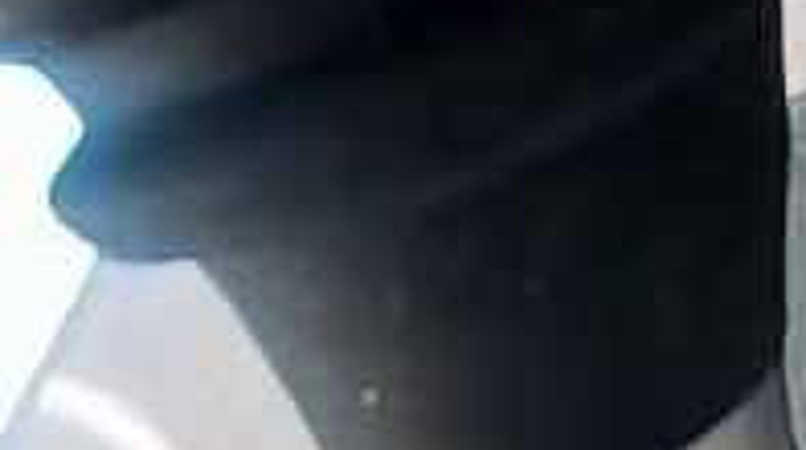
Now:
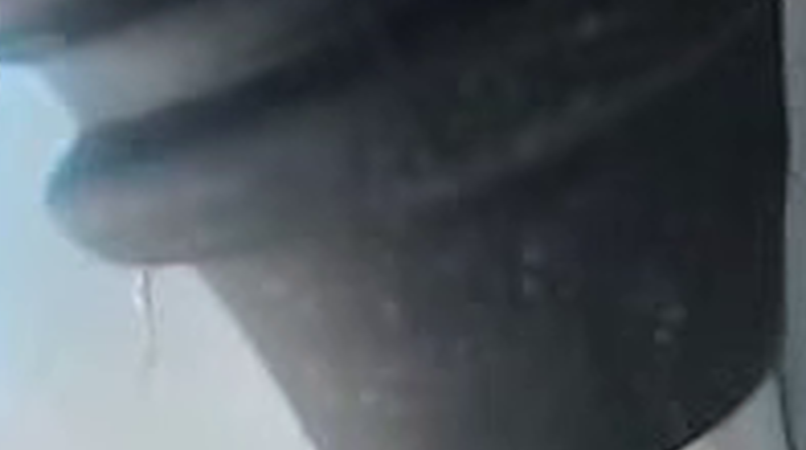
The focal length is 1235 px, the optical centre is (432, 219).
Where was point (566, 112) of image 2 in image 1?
on the gripper
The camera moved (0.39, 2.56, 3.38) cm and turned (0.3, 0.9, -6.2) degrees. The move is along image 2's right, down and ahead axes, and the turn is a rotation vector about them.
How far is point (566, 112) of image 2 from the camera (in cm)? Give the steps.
Match in image 1: it moves with the camera, so can't triangulate
Depth: about 5.8 cm
